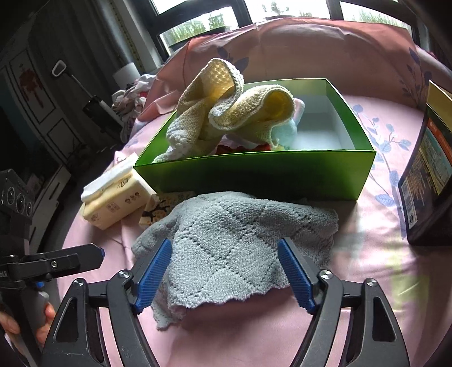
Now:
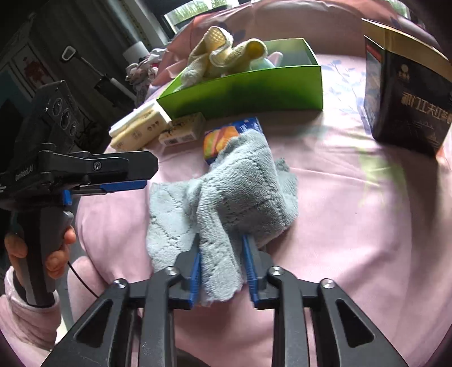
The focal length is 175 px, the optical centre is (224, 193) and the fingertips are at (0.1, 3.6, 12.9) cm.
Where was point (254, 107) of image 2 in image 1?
[268, 193]
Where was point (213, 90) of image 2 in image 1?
[211, 169]
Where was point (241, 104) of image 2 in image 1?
[250, 188]
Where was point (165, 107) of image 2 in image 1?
[146, 177]
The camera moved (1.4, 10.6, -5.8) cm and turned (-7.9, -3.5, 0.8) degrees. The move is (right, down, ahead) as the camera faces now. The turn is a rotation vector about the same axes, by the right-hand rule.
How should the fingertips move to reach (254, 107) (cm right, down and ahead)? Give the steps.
In image 1: (268, 193)
Lens distortion: too large to triangulate
Depth ≈ 23.9 cm
Right of the camera ≈ 4.5 cm
Down from the camera ≈ -13.1 cm
Offset = (right, down, depth) − fingertips = (4.5, -13.1, 23.9) − (0.1, 3.6, 12.9) = (4.4, -16.7, 11.0) cm
Between the fingers? no
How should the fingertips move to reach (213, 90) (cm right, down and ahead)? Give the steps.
In image 1: (211, 169)
Lens distortion: too large to triangulate
Depth ≈ 22.6 cm
Right of the camera ≈ -1.5 cm
Down from the camera ≈ -15.3 cm
Offset = (right, down, depth) − fingertips = (-1.5, -15.3, 22.6) − (0.1, 3.6, 12.9) = (-1.6, -18.9, 9.7) cm
Between the fingers? no
